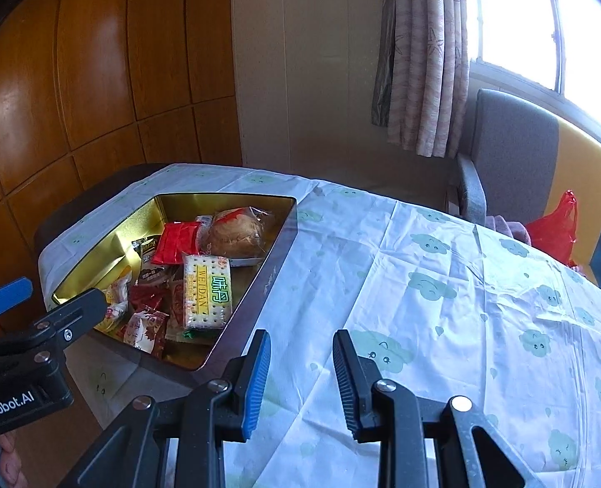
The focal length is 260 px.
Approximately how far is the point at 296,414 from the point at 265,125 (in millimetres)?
1728

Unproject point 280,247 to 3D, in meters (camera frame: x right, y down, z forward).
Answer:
(-0.023, 0.004, 0.304)

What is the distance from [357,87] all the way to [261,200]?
46.24 inches

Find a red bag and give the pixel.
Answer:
[554,226]

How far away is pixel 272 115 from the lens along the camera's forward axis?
1535 millimetres

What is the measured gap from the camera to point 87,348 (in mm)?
215

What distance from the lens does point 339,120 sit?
1.338 metres

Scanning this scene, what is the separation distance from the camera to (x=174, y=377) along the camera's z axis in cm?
18.4

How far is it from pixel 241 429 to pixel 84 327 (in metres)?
0.095

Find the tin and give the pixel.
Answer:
(273, 269)

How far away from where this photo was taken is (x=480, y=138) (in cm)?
77.7

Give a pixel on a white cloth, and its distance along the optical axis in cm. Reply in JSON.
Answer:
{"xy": [452, 302], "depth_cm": 27.3}

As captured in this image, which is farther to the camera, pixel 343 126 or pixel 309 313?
pixel 343 126

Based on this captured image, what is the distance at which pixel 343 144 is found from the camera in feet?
4.623

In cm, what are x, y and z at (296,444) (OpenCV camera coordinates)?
(-0.3, 15.4, 15.3)

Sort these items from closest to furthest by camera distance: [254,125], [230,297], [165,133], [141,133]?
[230,297] < [141,133] < [165,133] < [254,125]

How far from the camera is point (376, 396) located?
0.216 ft

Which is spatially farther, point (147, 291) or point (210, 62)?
point (210, 62)

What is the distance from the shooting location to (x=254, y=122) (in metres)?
1.632

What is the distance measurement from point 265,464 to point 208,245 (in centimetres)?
24.5
